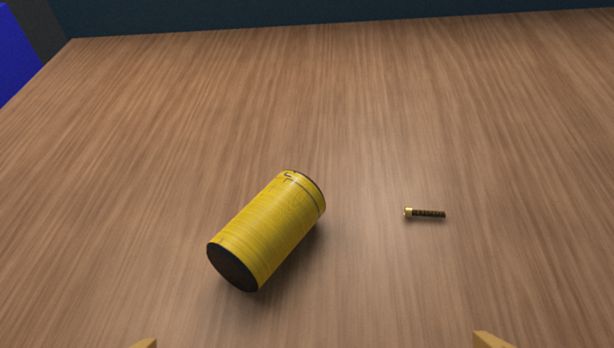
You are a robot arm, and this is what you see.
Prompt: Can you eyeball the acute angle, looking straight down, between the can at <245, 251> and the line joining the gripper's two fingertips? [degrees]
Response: 54

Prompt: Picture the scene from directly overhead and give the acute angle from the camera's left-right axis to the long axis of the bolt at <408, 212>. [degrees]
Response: 9

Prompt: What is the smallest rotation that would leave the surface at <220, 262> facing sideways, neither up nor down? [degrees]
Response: 0

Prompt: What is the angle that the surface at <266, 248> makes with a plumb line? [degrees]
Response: 38

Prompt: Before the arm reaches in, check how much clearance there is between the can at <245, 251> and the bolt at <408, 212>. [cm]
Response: 8.8

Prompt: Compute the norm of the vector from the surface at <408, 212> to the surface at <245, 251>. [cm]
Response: 18.8

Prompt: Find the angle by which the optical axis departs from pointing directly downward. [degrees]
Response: 46

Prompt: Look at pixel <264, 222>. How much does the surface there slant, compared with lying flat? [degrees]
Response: 21

